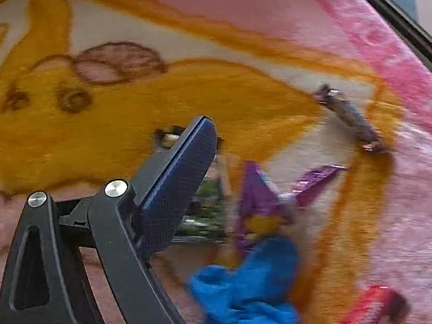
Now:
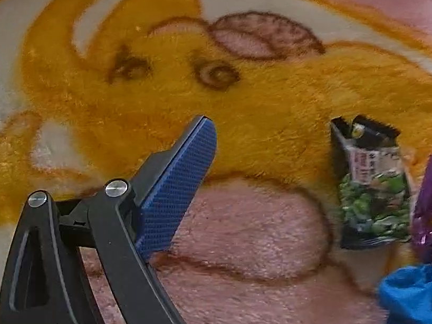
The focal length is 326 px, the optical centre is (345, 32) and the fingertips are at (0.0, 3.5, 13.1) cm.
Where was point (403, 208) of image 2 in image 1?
[215, 210]
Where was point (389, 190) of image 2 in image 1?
[203, 193]
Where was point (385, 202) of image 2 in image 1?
[198, 204]
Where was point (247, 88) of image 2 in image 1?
[96, 109]
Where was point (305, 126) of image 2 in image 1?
[140, 138]
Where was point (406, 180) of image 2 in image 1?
[220, 184]
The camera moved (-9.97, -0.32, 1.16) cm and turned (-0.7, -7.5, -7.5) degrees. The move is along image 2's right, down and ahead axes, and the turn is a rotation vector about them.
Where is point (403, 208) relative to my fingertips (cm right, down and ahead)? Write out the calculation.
Same point in image 1: (215, 210)
Lens distortion: too large to triangulate
Depth by eye ≈ 15.9 cm
Right of the camera ≈ 3.2 cm
Down from the camera ≈ 9.7 cm
Offset = (right, down, depth) - fingertips = (3.2, 9.7, 15.9) - (0.0, 3.5, 13.1) = (3.2, 6.2, 2.8) cm
If I closed now, would that point be between the fingertips? no
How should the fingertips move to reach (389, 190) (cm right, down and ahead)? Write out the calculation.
Same point in image 1: (203, 193)
Lens distortion: too large to triangulate
Depth by eye ≈ 16.3 cm
Right of the camera ≈ 2.4 cm
Down from the camera ≈ 8.7 cm
Offset = (right, down, depth) - fingertips = (2.4, 8.7, 16.3) - (0.0, 3.5, 13.1) = (2.4, 5.2, 3.2) cm
If I closed now, would that point be between the fingertips? no
